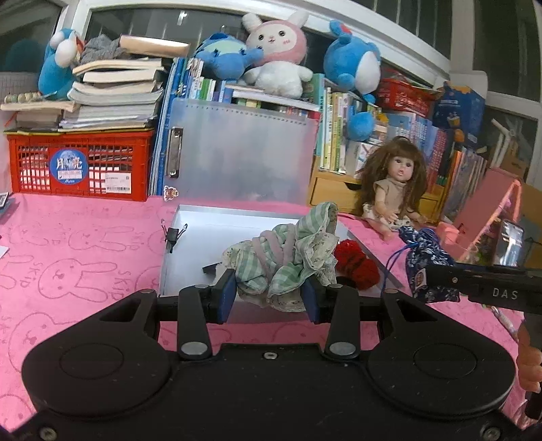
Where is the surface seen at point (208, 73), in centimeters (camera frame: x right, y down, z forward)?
(-14.0, -31.8, 49.9)

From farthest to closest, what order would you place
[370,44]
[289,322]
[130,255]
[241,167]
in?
1. [370,44]
2. [241,167]
3. [130,255]
4. [289,322]

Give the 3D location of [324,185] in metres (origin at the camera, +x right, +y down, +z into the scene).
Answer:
(0.131, -0.070, 0.605)

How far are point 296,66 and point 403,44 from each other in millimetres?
470

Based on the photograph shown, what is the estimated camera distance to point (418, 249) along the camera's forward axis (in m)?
0.229

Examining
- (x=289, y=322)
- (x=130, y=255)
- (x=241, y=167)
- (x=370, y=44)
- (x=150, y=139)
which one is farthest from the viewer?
(x=370, y=44)

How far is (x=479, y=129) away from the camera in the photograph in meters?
0.629

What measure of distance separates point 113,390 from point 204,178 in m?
0.483

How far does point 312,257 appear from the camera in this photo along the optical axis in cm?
12.9

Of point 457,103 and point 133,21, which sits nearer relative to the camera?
point 133,21

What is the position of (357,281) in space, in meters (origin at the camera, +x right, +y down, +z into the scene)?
(0.118, 0.092, 0.320)

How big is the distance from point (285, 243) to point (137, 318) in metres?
0.092

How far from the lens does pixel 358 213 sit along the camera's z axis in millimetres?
642

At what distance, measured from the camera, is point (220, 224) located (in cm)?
42.7

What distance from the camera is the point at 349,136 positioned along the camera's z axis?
24.30 inches

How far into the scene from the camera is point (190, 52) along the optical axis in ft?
2.063

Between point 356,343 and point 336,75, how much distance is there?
65.7 cm

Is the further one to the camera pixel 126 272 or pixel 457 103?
pixel 457 103

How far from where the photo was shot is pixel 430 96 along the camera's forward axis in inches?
25.19

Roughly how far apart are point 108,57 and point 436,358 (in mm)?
584

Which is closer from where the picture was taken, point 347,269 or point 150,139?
point 347,269

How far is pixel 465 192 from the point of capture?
0.700 metres

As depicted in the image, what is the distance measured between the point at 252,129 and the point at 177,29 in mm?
476
